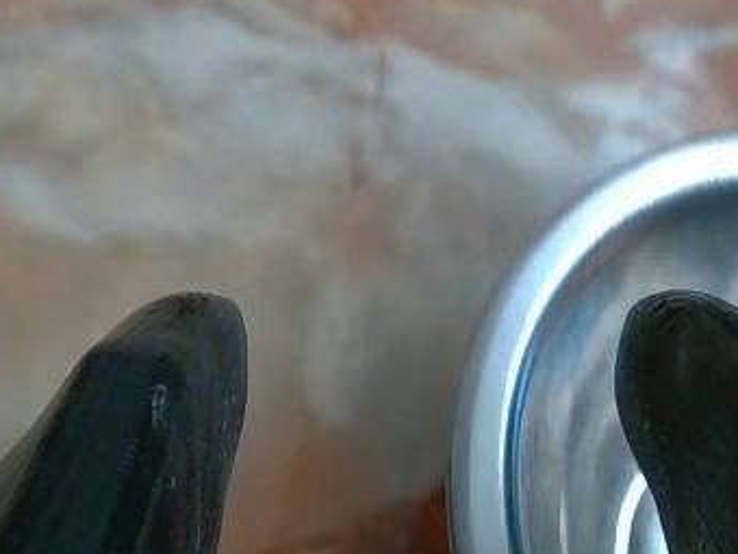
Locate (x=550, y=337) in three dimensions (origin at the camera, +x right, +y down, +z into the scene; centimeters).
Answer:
(2.5, 0.8, 12.2)

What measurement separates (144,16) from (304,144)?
61 millimetres

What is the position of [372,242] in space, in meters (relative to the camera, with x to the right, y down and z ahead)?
(0.001, -0.007, 0.181)

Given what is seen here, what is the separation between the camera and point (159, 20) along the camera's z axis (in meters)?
0.220

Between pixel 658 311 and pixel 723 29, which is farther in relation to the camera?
pixel 723 29

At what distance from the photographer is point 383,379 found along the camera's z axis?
0.533ft

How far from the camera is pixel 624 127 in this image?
0.203 metres

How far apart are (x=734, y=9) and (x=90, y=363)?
0.209 metres

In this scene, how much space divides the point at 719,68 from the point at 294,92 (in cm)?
10.5

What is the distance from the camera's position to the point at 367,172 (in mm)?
193

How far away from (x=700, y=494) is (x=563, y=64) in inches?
5.90

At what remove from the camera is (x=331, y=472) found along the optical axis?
15.1 cm

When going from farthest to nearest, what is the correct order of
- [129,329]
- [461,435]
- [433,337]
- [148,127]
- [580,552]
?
[148,127] > [433,337] > [580,552] > [461,435] > [129,329]

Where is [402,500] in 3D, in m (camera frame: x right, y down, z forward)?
(0.006, 0.037, 0.148)

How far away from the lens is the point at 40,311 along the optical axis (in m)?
0.170

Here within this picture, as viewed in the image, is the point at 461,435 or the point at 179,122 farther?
the point at 179,122

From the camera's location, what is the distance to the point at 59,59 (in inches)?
8.29

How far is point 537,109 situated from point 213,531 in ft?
0.463

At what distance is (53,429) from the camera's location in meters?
0.069

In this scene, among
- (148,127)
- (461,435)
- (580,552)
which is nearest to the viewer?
(461,435)

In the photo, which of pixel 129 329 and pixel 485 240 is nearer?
pixel 129 329

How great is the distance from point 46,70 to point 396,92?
0.273ft

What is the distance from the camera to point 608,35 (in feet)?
0.728
